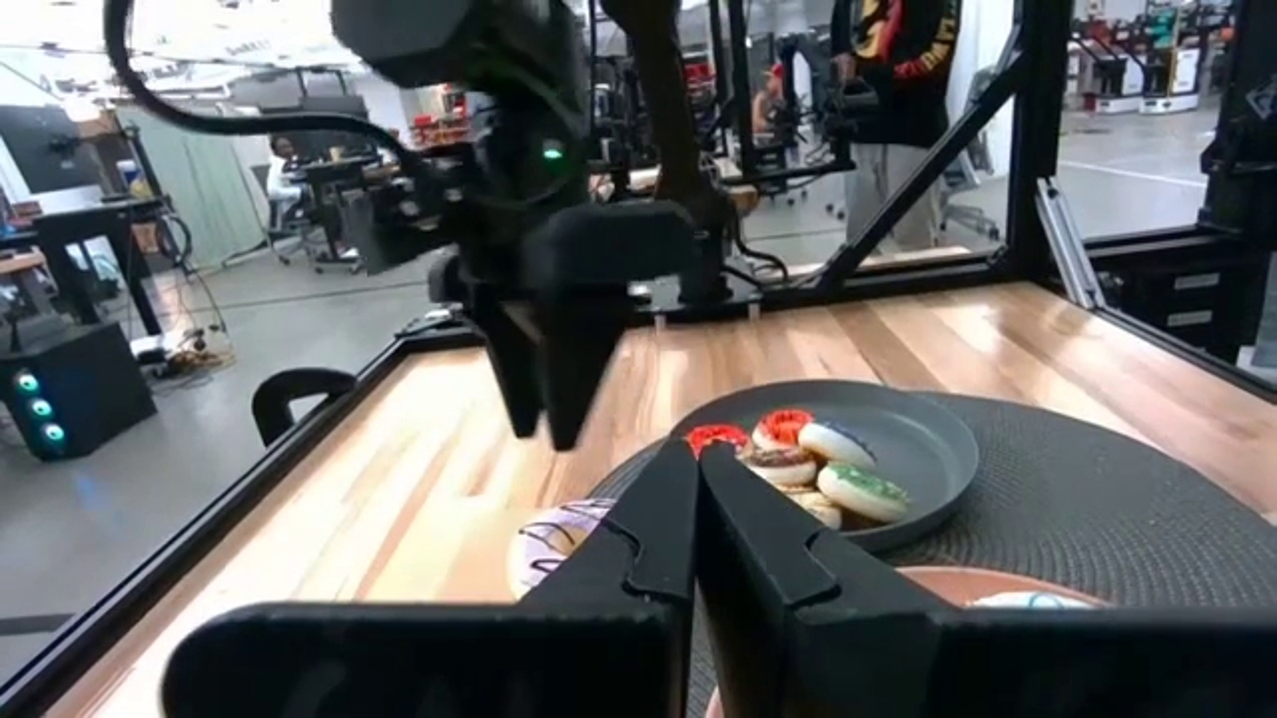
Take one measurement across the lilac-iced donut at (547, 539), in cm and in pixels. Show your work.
Real span ≈ 6.6 cm
Edges: (508, 575), (593, 499)
Span in the image = √((593 - 508)² + (575 - 499)²) = 114 px
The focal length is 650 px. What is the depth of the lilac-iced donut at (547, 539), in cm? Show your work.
Depth = focal length × real span / span in the image = 650 × 6.6 / 114 = 37.6 cm
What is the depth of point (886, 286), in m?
0.73
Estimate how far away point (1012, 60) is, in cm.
63.5
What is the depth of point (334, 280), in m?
4.49
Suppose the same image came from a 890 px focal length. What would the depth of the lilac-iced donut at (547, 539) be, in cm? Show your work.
Depth = focal length × real span / span in the image = 890 × 6.6 / 114 = 51.5 cm
